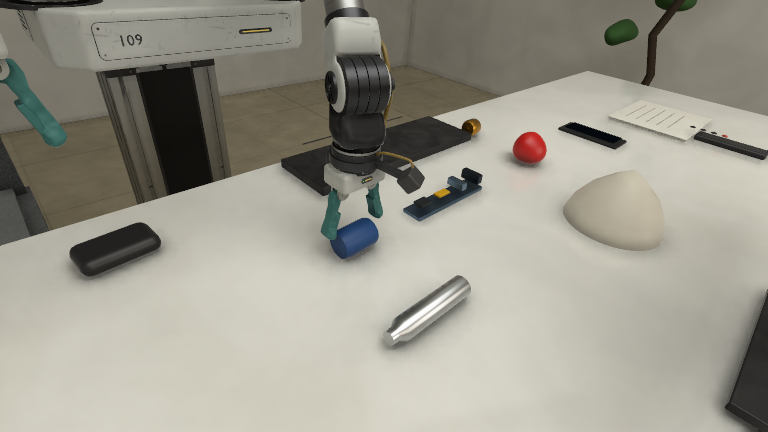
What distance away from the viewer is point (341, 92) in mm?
448

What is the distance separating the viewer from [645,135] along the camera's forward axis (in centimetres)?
110.4

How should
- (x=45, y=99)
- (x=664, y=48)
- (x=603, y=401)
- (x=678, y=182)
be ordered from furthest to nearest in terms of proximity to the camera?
(x=664, y=48), (x=45, y=99), (x=678, y=182), (x=603, y=401)

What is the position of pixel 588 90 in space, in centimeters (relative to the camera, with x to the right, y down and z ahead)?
(72.6, -44.6, 144.0)

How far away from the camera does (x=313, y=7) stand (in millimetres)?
3531

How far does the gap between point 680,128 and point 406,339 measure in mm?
1134

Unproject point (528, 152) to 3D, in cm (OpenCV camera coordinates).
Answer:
(30.7, -13.5, 86.2)

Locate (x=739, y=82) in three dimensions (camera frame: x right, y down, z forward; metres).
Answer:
(2.302, -0.865, 2.627)

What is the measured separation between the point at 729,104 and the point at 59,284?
11.743 ft

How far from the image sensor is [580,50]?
10.660 feet

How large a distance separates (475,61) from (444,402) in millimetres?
4028

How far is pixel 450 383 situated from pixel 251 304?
0.839ft

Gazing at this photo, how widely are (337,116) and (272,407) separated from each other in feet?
1.063

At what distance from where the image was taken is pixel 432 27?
4.197 meters

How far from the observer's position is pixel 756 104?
2.604 metres

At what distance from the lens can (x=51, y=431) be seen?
0.364 metres

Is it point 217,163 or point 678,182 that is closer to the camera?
point 678,182

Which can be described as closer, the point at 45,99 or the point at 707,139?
the point at 707,139

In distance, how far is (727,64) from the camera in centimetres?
263.9

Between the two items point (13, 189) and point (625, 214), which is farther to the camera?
point (13, 189)

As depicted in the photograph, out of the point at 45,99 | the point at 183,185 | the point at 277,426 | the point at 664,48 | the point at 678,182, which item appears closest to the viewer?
the point at 277,426

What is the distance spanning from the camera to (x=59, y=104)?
8.603ft

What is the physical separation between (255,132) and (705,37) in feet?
10.060
